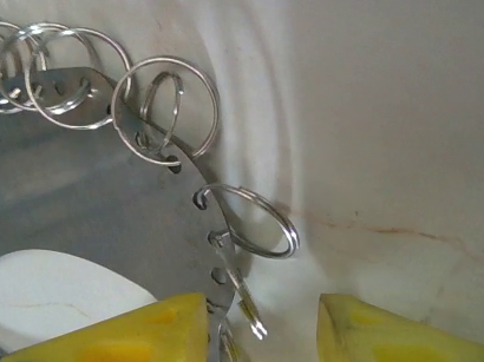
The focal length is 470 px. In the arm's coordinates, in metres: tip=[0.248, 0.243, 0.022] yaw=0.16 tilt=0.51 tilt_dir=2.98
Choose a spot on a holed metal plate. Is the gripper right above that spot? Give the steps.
Holed metal plate: at (5, 184)
Where the gripper would land: (282, 291)
Error right in the picture: about -0.090 m
Error up in the picture: about 0.008 m
Picture right, in the arm's axes = (cos(yaw), sin(yaw)) = (cos(0.16), sin(0.16)) = (0.987, 0.159)
Picture up, in the arm's axes = (-sin(yaw), cos(yaw)) = (-0.159, 0.987)
Move = error right * picture right + error up * picture up = -0.090 * (0.987, 0.159) + 0.008 * (-0.159, 0.987) = (-0.090, -0.006) m
Goal = tip + move = (0.248, 0.243) + (-0.090, -0.006) = (0.158, 0.237) m
Distance to move = sqrt((-0.090)^2 + (-0.006)^2) = 0.090 m
Lined up (within 0.02 m)? 0.090 >= 0.02, so no
